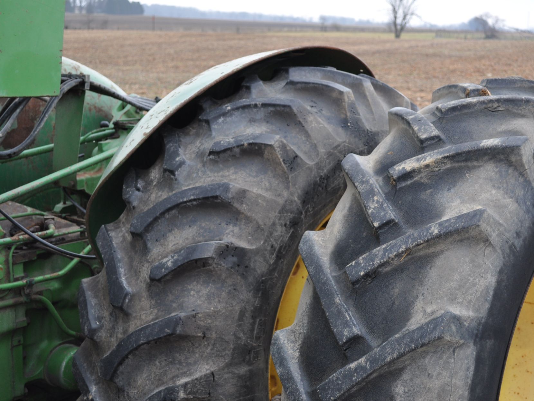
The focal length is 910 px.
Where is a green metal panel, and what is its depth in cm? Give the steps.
Pixel: (68, 133)
Edges: (63, 186), (74, 88)
Apparent span = √((74 − 63)² + (186 − 88)²) = 99 px
True span ≈ 31.5 cm
Distance = focal length × true span ÷ apparent span = 910 × 31.5 ÷ 99 = 289.5 cm
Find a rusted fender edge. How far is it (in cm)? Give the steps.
Pixel: (182, 96)
Edges: (88, 202), (338, 49)
Apparent span = √((338 − 88)² + (202 − 49)²) = 293 px
True span ≈ 83.2 cm
Distance = focal length × true span ÷ apparent span = 910 × 83.2 ÷ 293 = 258.4 cm
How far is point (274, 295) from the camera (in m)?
2.408
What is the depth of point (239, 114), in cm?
251.9
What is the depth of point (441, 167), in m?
2.125
